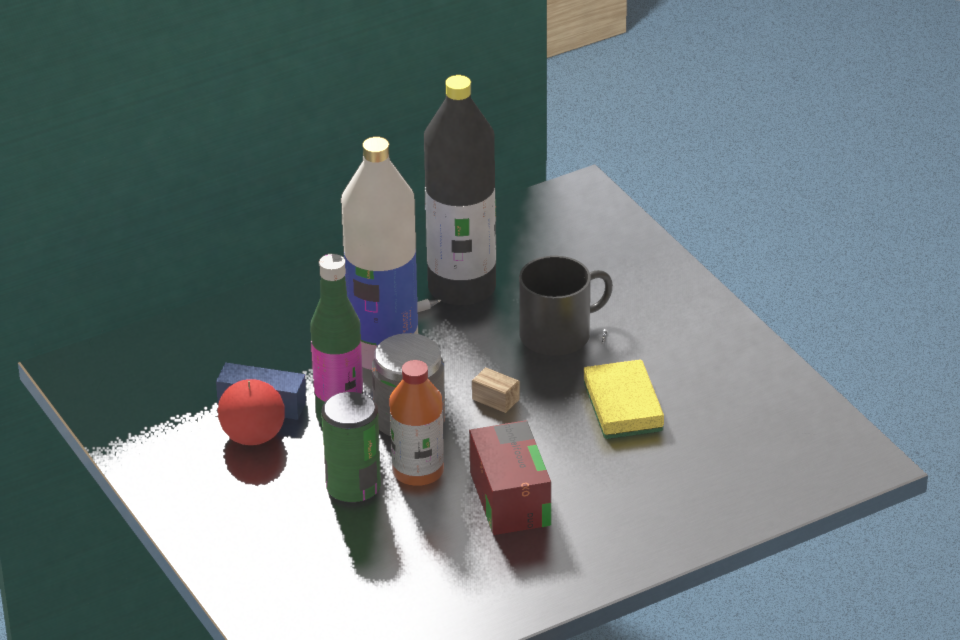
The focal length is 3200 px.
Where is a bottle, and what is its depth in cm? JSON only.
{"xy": [460, 199], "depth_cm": 398.8}
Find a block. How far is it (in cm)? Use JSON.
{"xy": [495, 390], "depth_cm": 390.2}
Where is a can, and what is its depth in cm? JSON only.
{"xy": [351, 447], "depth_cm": 372.8}
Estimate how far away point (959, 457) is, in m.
5.21
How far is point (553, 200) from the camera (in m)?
4.27
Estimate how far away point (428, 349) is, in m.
3.85
